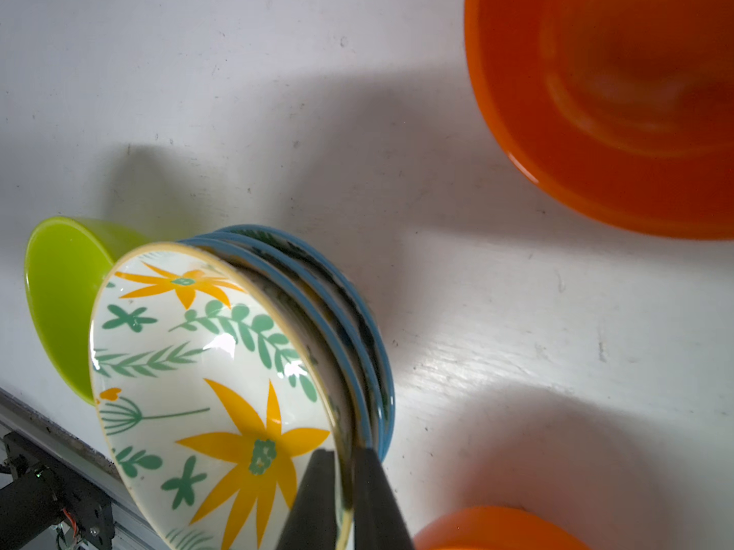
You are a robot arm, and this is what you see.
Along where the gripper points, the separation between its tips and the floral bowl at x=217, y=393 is 6.0 cm.
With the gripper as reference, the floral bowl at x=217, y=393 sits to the left.
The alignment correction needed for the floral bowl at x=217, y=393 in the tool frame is 6.0 cm left and 3.4 cm down.
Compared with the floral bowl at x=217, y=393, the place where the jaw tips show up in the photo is lower.
